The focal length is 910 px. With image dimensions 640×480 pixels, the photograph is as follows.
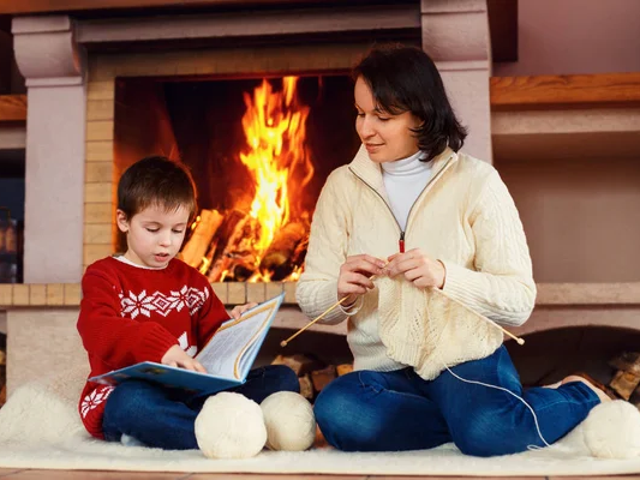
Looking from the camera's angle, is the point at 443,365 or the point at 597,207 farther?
the point at 597,207

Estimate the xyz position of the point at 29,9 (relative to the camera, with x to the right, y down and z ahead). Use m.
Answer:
(-0.77, -0.61, 2.39)

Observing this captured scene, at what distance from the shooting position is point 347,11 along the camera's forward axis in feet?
7.74

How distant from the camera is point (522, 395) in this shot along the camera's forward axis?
1436 millimetres

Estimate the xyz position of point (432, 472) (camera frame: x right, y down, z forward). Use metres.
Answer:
(0.16, 0.32, 1.26)

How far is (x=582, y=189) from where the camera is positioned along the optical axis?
2.87 meters

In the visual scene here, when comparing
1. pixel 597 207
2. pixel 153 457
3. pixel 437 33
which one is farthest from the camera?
pixel 597 207

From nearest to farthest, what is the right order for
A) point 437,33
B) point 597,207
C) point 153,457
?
point 153,457 → point 437,33 → point 597,207

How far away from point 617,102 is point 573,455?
130 cm

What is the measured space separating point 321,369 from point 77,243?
77 cm

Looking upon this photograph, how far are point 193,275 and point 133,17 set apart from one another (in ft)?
3.28

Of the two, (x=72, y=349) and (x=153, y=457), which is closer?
(x=153, y=457)

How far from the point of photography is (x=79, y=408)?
5.35 feet

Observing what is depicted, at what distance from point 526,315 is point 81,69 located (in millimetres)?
1560

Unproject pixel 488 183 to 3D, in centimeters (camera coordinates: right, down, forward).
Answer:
(28, -10, 152)

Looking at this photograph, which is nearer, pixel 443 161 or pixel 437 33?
pixel 443 161

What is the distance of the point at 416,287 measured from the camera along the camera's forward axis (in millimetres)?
1458

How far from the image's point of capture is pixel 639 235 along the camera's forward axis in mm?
2835

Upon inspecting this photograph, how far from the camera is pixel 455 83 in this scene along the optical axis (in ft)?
7.61

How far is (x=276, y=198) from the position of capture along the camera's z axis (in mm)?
2621

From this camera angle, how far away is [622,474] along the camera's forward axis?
1.23 m

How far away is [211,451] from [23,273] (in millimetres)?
1485

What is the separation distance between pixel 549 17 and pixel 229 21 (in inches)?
43.6
